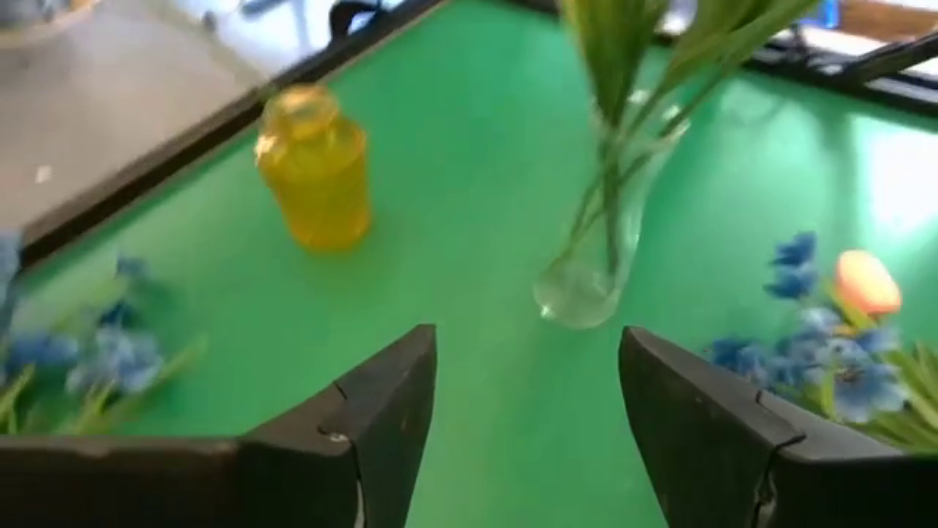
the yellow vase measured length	12 centimeters
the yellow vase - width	7 centimeters
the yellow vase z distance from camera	30 centimeters
